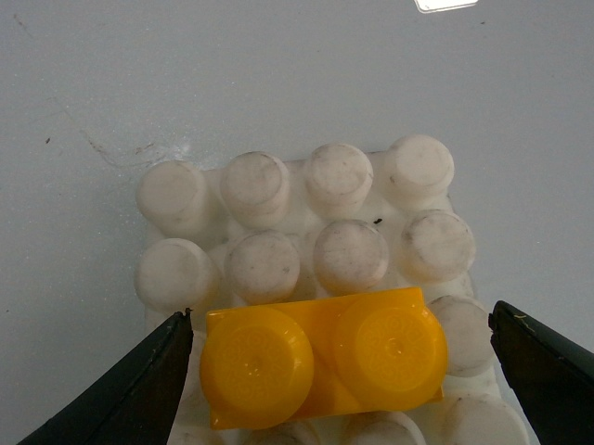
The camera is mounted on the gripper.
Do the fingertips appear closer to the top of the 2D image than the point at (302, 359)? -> yes
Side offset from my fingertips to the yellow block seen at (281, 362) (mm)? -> left 13
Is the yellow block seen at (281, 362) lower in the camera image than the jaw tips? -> yes
